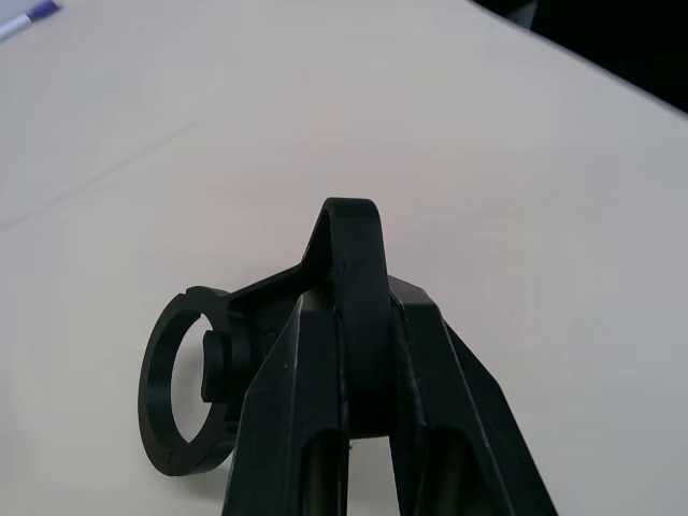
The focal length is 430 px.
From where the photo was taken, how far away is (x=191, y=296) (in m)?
0.15

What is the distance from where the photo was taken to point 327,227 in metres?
0.10

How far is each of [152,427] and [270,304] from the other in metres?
0.07

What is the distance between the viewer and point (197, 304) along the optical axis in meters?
0.14

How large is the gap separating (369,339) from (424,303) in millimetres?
12

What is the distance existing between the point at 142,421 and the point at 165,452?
1.9cm

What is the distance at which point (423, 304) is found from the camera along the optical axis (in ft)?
0.24

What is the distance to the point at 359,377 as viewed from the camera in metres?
0.07

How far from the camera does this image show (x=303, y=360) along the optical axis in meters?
0.06

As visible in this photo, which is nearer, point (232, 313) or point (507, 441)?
point (507, 441)

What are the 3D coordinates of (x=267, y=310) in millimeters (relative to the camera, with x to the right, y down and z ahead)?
(-20, 15, 122)

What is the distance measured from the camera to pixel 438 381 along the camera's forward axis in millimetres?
61

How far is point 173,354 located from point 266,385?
11.6 cm

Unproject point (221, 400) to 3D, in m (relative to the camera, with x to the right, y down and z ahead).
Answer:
(-0.032, 0.040, 0.117)

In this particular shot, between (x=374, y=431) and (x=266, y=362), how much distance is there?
2.2cm

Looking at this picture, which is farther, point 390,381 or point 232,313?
point 232,313

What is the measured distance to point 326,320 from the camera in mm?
71

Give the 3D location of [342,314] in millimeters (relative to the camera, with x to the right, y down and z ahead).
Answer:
(1, 10, 73)

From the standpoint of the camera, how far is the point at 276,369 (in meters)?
0.06

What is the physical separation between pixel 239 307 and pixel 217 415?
0.101 feet

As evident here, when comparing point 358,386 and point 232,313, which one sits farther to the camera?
point 232,313
